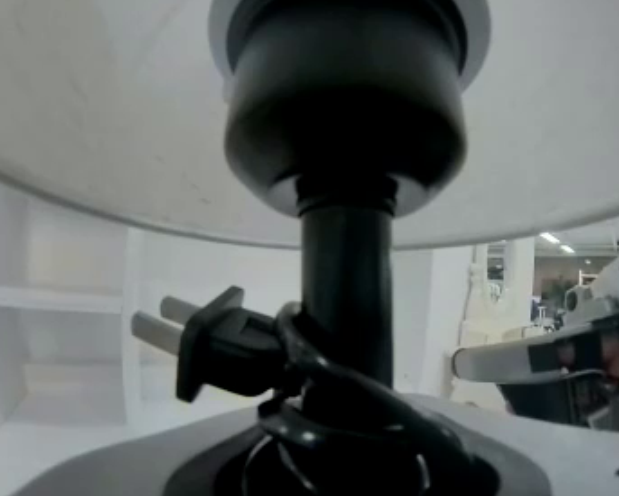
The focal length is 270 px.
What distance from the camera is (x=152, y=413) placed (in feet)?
1.589

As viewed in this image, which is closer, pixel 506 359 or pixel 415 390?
pixel 506 359

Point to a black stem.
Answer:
(347, 260)

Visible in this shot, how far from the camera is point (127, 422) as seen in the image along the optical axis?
0.341 metres

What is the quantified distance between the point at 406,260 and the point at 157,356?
27.94 inches

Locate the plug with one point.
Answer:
(194, 341)

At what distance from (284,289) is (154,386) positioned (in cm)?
40.5

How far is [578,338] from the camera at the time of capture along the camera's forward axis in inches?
5.17

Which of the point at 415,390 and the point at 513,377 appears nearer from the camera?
the point at 513,377

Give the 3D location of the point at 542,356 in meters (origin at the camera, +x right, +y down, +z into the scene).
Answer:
(0.161, 0.075, 0.139)

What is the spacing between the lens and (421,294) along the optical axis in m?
0.718

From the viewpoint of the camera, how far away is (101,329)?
51.9 centimetres

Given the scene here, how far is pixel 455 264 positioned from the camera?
117.9cm

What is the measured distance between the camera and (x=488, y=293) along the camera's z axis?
3.995 ft

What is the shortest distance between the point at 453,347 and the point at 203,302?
1.152 meters

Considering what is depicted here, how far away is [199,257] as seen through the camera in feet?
2.122

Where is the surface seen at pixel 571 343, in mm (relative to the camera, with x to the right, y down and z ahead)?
(184, 67, 133)
